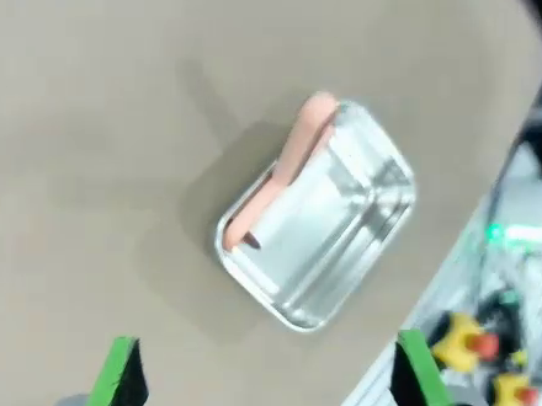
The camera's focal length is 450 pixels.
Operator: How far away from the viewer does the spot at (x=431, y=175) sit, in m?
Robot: 0.500 m.
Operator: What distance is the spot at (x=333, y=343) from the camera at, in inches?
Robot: 17.1 in.
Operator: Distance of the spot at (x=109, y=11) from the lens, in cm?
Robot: 35.1 cm.
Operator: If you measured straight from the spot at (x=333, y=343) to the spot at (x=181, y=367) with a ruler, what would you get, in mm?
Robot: 156 mm.
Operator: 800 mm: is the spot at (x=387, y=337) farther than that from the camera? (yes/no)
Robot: No.
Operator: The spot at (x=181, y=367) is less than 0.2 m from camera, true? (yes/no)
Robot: No.
